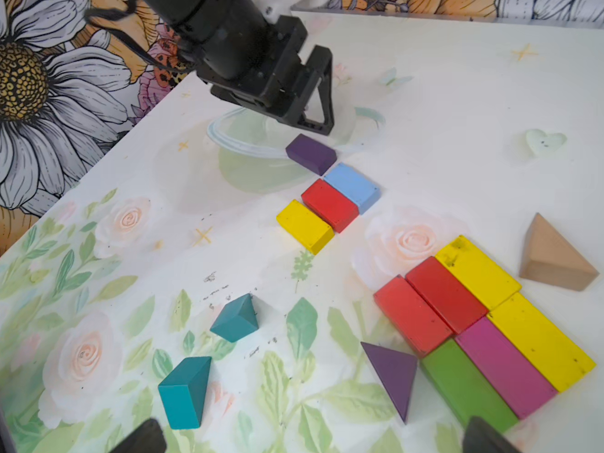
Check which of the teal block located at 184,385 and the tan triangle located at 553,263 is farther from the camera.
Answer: The teal block.
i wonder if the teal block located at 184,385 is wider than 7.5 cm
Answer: Nope.
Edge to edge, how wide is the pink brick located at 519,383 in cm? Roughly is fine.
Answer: About 3 cm.
